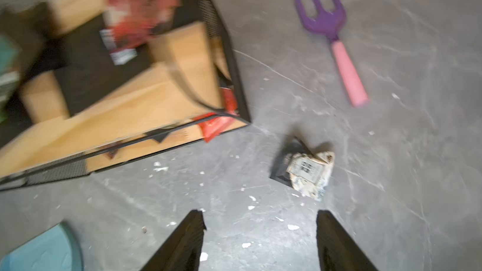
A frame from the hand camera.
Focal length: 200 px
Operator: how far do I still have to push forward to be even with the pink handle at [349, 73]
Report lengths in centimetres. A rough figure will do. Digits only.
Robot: 23
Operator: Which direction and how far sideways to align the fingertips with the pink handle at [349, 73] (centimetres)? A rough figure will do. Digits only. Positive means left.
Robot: -14
